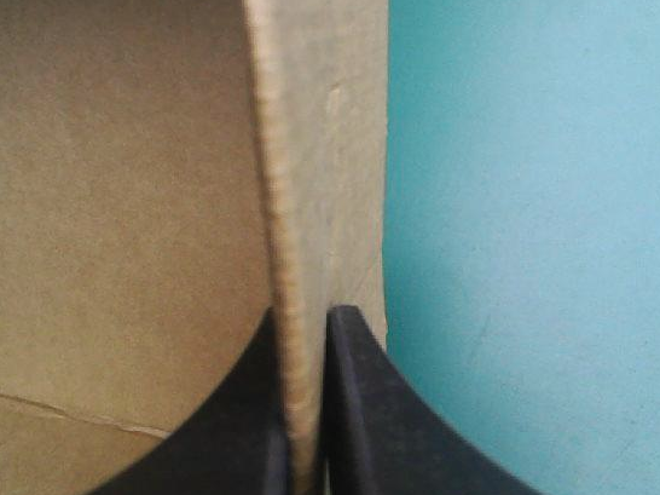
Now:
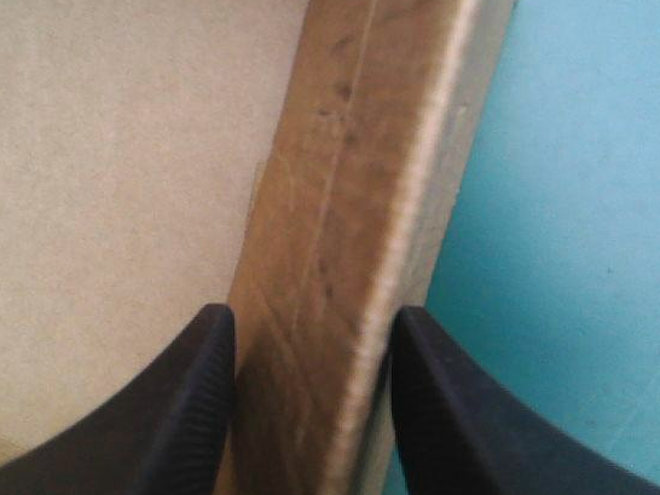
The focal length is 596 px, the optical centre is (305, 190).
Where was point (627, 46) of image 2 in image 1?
[656, 238]
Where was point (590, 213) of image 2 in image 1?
[634, 315]
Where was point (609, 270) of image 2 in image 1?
[643, 346]
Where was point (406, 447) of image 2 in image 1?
on the gripper
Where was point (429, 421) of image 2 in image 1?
on the gripper
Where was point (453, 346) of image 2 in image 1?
on the gripper
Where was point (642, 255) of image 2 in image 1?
out of view
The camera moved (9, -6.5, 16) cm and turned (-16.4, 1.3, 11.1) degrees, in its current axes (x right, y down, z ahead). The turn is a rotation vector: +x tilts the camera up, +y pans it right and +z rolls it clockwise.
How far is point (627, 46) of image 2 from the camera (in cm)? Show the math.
Match in image 1: (656, 238)
Lens distortion: small
Without the rotation = (656, 238) rotated by (16.4, -1.3, -11.1) degrees = (636, -3)
Parallax in y = -3 − 46 = -49 px
Pixels from centre = -3 − 190 = -193 px
Depth = (focal length × move down − pixels from centre × move ahead) / parallax = (596 × (-6.5) − (-193) × 16) / (-49) = (-3874 − (-3088)) / (-49) = -786 / (-49) = 16.0 cm
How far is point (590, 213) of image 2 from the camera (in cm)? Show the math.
Match in image 1: (634, 315)
Lens distortion: small
Without the rotation = (634, 315) rotated by (16.4, -1.3, -11.1) degrees = (617, 80)
Parallax in y = 80 − 213 = -133 px
Pixels from centre = 80 − 190 = -110 px
Depth = (focal length × move down − pixels from centre × move ahead) / parallax = (596 × (-6.5) − (-110) × 16) / (-133) = (-3874 − (-1760)) / (-133) = -2114 / (-133) = 15.9 cm
